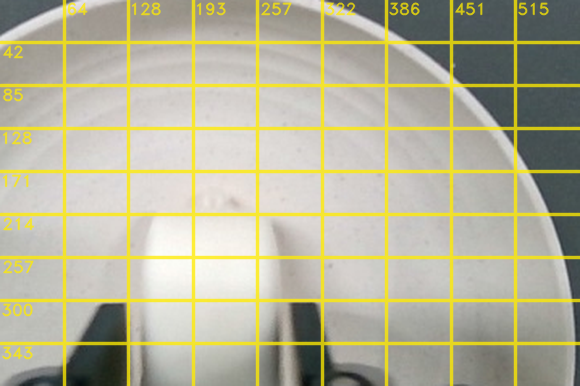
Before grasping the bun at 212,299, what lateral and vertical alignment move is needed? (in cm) Right: 0.1 cm / up: 2.0 cm
